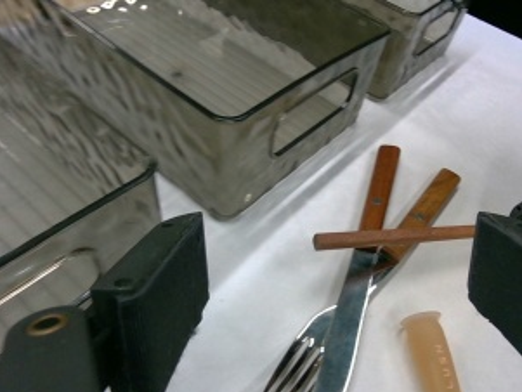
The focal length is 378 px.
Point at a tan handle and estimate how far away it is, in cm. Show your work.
Position in the image: (434, 364)
Edges: (416, 372), (454, 361)
Size in pixels = √((454 − 416)² + (372 − 361)²) = 40 px
Physical size ≈ 1.9 cm
Distance = focal length × physical size ÷ size in pixels = 378 × 1.9 ÷ 40 = 18.0 cm
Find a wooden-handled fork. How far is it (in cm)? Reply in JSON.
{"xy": [295, 372], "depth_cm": 17.5}
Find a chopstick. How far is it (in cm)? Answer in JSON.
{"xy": [401, 236], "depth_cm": 20.8}
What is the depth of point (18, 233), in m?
0.191
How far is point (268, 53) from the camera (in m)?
0.325
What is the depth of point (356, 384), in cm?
17.8
